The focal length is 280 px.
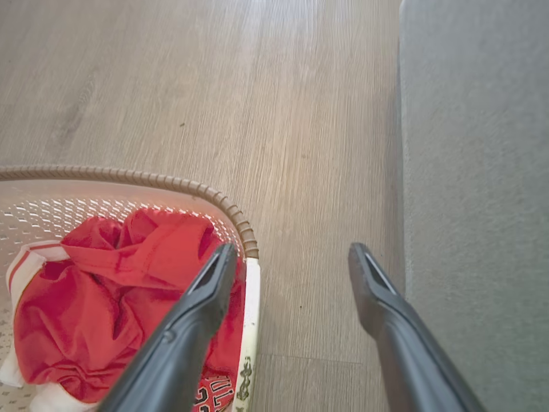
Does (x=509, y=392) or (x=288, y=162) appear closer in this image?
(x=509, y=392)

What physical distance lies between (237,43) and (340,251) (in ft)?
1.22

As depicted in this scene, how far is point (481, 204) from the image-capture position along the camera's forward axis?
0.15 m

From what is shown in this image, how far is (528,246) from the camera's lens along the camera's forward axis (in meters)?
0.12

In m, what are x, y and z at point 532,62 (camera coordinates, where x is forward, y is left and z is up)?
(0.121, -0.120, 0.067)

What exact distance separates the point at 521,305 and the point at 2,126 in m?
0.66

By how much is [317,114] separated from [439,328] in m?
0.32

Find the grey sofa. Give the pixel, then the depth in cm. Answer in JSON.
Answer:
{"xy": [524, 201], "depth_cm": 12.0}

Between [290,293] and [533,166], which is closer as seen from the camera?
[533,166]

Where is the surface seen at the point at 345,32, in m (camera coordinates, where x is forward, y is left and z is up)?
(0.449, -0.116, 0.284)

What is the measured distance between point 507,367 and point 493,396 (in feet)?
0.06

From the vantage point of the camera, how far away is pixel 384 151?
379mm

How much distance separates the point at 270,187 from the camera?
37.8cm

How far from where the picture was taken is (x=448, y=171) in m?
0.18

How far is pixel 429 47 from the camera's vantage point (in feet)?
0.74

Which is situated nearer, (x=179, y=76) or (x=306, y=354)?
(x=306, y=354)

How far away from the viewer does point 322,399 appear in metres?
0.30

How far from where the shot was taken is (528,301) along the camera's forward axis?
0.11 metres
